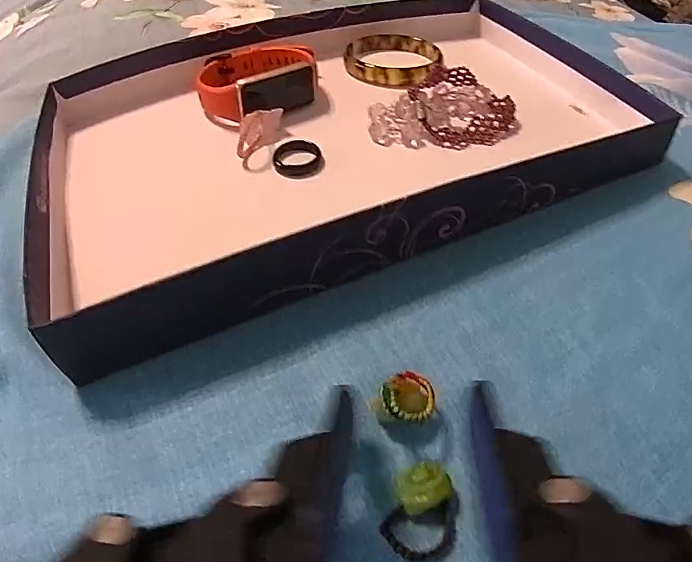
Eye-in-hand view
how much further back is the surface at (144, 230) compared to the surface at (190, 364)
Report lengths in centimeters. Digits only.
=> 4.1
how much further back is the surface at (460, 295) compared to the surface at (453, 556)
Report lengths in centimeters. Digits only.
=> 5.7
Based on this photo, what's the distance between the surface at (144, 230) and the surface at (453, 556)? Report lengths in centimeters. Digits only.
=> 16.5
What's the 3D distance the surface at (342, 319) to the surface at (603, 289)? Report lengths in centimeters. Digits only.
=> 9.9
